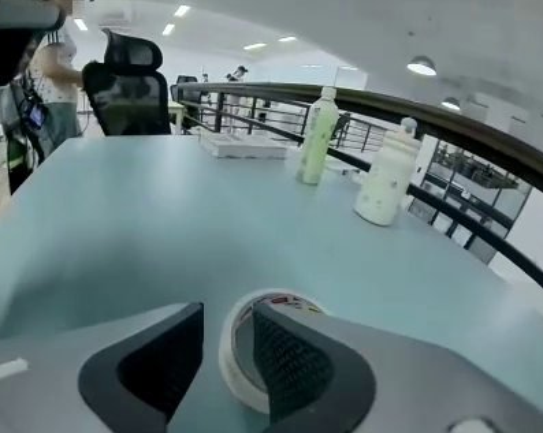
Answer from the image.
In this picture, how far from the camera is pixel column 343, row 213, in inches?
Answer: 15.9
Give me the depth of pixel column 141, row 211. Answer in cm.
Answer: 26.1
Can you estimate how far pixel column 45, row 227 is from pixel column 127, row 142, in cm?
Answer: 45.0
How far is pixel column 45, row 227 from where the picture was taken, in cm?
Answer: 17.1
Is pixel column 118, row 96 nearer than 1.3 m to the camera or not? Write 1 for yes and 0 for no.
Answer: 1
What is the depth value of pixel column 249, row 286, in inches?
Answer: 8.1
